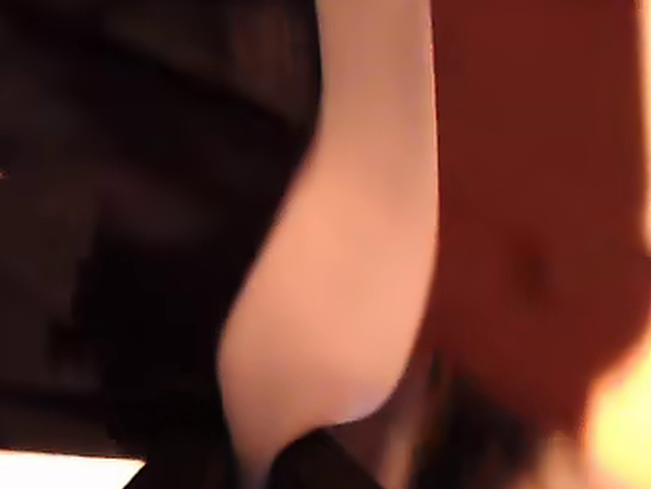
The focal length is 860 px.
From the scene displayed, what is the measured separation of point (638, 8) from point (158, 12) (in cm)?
11.1

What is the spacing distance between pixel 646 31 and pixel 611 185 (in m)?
0.04

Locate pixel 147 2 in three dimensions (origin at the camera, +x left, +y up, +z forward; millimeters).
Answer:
(45, 62, 216)

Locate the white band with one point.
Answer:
(349,265)

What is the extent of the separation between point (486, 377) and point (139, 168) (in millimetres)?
104

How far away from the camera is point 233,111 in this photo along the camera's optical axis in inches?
8.50

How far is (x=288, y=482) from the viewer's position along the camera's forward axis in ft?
0.33

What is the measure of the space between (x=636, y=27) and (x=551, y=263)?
0.06m

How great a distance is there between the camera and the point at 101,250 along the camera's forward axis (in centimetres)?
22.7

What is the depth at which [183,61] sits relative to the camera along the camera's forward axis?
21.7 cm

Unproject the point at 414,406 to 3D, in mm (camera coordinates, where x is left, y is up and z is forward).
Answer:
(-23, -43, 234)

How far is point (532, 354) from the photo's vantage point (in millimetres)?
222

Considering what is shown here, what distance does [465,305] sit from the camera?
224 millimetres

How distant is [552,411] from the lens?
224 mm

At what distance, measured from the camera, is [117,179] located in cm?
22.3
